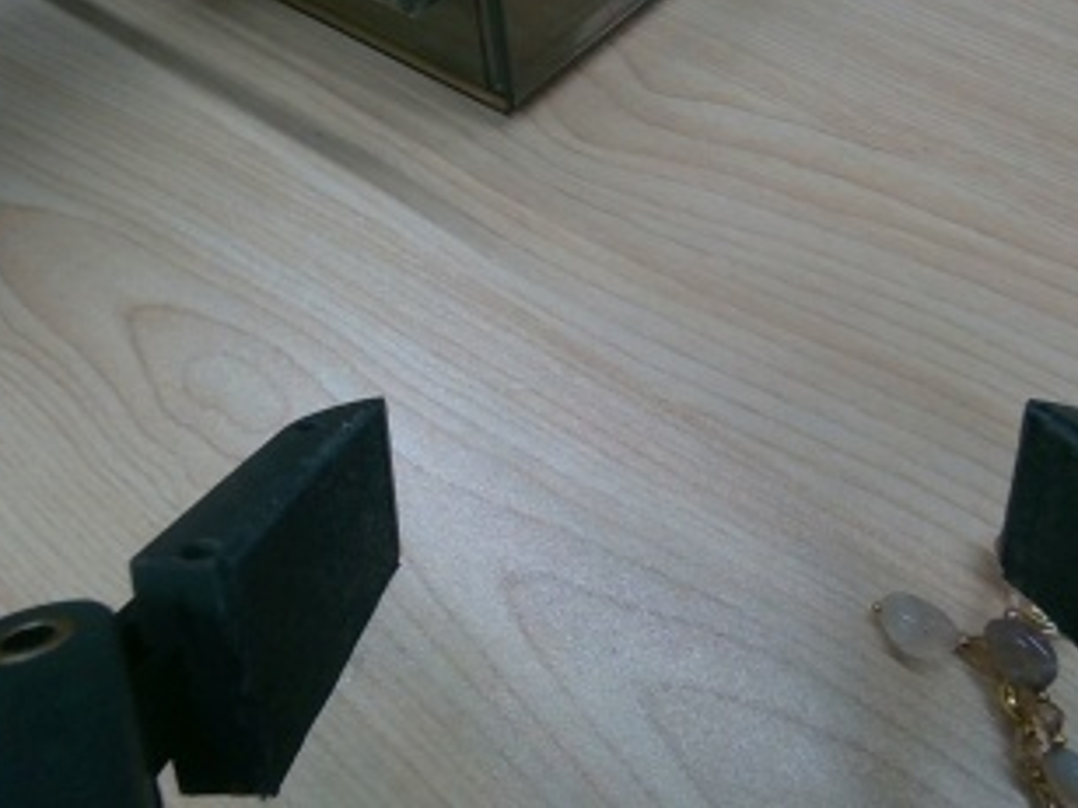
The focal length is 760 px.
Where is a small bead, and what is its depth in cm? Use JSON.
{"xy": [918, 627], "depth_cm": 11.9}
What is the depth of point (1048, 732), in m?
0.11
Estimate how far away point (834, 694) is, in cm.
11.5
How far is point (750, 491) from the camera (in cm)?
13.3
